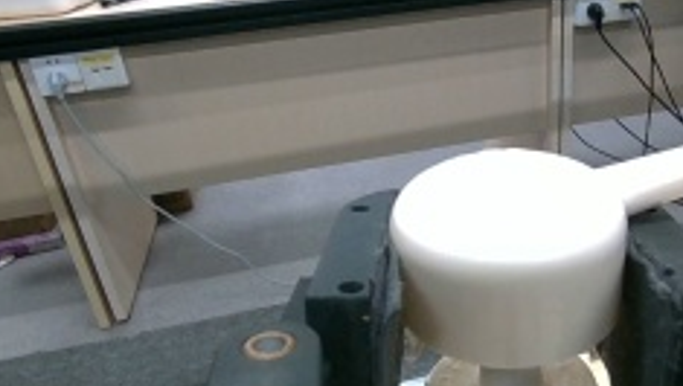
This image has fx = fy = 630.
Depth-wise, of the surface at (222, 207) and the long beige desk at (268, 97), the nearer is the long beige desk at (268, 97).
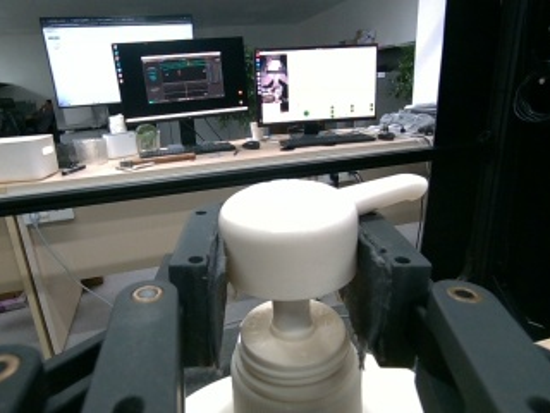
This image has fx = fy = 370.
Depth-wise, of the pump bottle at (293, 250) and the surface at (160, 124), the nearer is the pump bottle at (293, 250).
